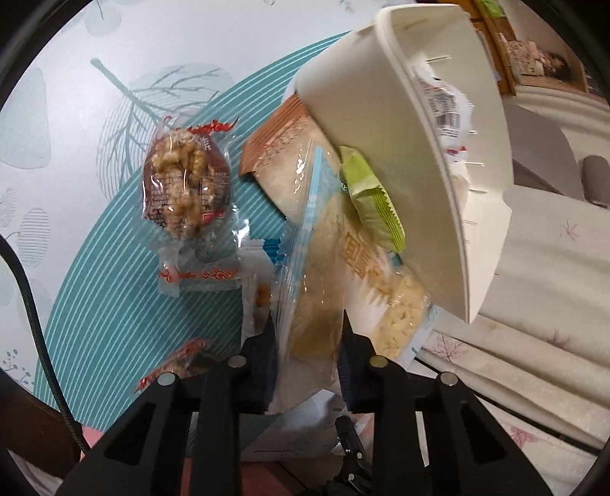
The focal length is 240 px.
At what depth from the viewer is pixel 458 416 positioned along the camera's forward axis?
0.047 metres

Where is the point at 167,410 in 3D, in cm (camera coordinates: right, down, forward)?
(-4.2, 4.6, 5.2)

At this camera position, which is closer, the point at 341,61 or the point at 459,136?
the point at 341,61

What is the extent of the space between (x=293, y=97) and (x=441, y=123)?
15.9 centimetres

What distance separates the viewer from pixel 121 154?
9.0cm

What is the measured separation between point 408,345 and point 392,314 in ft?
0.578

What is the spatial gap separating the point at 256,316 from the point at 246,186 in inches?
3.26

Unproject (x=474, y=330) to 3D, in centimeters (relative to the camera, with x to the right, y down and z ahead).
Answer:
(30.4, 12.8, 32.5)

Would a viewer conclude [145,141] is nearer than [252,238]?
Yes

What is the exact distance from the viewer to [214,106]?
0.364ft

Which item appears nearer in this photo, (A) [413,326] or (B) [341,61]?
(B) [341,61]

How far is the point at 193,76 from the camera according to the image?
9.6 cm

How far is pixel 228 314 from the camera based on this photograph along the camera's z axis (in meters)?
0.155

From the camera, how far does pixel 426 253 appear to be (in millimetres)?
188

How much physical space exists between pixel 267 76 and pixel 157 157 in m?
0.094

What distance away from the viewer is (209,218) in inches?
4.17

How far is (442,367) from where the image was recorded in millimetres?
346

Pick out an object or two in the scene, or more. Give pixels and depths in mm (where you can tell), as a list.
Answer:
- orange-brown packet (279, 141): 128 mm
- pale bread slice (325, 275)
- walnut cake packet (187, 191): 95 mm
- green packet (373, 198)
- white bin (381, 126): 108 mm
